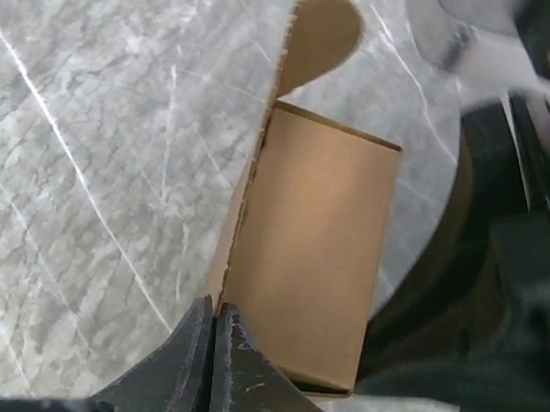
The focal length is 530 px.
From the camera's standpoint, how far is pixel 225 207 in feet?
1.035

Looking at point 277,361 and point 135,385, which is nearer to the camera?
point 135,385

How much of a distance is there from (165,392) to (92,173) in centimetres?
24.5

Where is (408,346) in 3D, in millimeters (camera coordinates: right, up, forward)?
(45, -48, 179)

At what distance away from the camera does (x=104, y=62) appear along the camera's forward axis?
330mm

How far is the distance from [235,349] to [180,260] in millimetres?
200

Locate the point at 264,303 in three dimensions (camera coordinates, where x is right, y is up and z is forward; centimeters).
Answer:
(-0.4, -3.6, 19.1)

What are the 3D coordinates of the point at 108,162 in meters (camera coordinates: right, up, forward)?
(-0.098, 0.025, 0.309)

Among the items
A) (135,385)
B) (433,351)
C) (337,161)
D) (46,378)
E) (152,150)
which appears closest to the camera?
(135,385)

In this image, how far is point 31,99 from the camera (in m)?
0.312

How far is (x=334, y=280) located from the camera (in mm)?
200

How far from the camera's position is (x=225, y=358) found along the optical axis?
0.098m

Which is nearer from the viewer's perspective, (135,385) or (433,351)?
(135,385)

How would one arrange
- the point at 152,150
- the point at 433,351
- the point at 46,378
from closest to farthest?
the point at 433,351 → the point at 46,378 → the point at 152,150

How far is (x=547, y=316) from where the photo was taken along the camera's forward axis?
0.117 m

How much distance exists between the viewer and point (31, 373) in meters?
0.261

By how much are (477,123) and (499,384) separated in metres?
0.082

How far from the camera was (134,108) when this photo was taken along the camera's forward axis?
324mm

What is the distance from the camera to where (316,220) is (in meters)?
0.208

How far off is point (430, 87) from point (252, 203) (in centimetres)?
22.2

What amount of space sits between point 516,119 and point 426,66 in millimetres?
259

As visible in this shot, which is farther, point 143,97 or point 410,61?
point 410,61

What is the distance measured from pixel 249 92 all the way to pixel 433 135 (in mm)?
126
